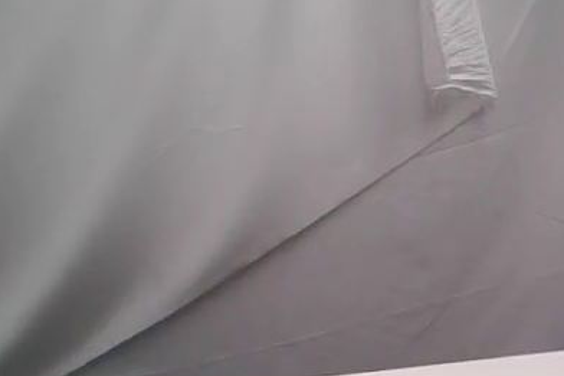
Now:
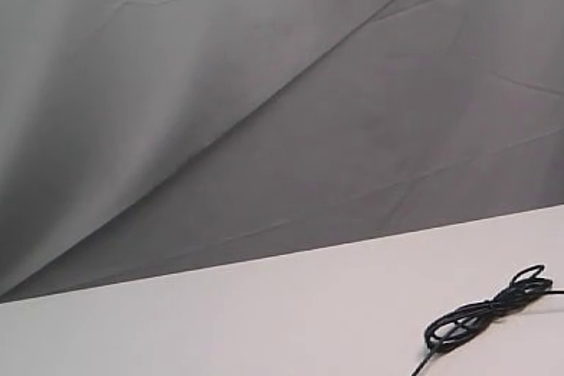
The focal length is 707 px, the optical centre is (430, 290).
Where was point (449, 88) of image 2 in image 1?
[486, 220]
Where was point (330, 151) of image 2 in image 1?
[368, 272]
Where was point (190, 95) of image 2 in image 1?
[242, 214]
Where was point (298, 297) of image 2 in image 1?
out of view
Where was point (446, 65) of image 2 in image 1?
[485, 199]
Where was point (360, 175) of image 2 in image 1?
[396, 295]
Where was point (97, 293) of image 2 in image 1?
out of view
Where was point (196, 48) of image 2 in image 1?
[252, 172]
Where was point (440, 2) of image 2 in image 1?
[482, 143]
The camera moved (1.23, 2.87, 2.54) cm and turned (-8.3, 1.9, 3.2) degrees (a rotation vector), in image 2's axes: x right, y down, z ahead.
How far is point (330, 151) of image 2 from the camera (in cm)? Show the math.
Same point in image 1: (368, 272)
Lens distortion: small
Corrected for the turn = (368, 272) rotated by (8.3, -1.9, -3.2) degrees = (339, 172)
Shift in y = 172 - 151 = 21 px
Pixels from centre = 172 - 290 = -118 px
Depth = (focal length * move down - pixels from centre * move ahead) / shift = (707 * 2.87 - (-118) * 2.54) / 21 = (2029.09 - (-299.72)) / 21 = 2328.81 / 21 = 110.9 cm
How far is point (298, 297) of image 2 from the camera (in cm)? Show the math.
Same point in image 1: out of view, so can't triangulate
Depth ≈ 63.3 cm
